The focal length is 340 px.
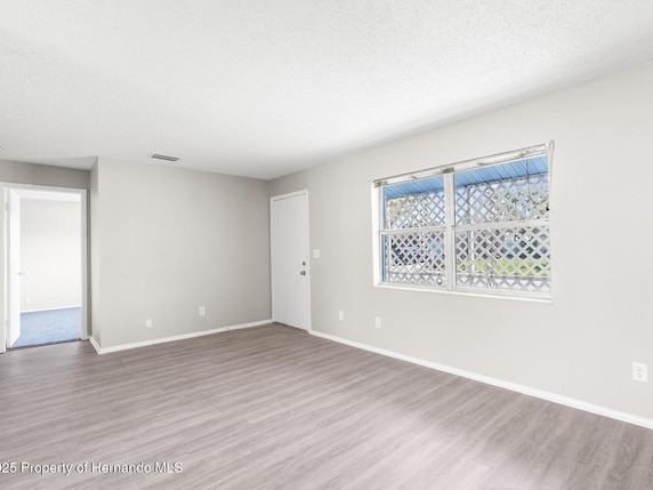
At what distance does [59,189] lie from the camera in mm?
4647

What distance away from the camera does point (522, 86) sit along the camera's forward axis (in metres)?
2.39

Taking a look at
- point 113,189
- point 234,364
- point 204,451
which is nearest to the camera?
point 204,451

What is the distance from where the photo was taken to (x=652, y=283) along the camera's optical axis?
2076mm

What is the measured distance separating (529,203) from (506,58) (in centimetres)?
120

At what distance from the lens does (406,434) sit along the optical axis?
84.2 inches

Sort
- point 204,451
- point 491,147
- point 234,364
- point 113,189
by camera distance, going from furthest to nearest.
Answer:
point 113,189 → point 234,364 → point 491,147 → point 204,451

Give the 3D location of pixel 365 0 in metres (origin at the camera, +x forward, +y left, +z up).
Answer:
(1.58, -0.19, 1.14)

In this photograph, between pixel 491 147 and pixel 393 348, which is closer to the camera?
pixel 491 147

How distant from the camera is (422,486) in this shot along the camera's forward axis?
1.67 metres

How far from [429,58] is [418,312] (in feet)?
7.55

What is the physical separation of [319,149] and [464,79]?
1901 millimetres

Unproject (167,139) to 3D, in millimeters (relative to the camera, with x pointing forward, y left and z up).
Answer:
(3551, 1623, 1075)

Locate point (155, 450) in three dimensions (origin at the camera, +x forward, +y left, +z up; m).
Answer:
(2.06, 1.01, -1.22)

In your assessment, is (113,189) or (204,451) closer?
(204,451)

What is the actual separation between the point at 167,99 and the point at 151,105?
0.19 m

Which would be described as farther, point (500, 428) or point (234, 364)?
point (234, 364)

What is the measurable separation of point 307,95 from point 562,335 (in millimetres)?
2591

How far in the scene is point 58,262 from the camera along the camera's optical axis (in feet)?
24.4

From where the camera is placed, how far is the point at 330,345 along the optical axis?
4177 mm

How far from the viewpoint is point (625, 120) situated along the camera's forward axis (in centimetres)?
218

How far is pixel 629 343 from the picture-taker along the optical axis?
2152mm

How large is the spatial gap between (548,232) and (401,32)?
6.16 ft
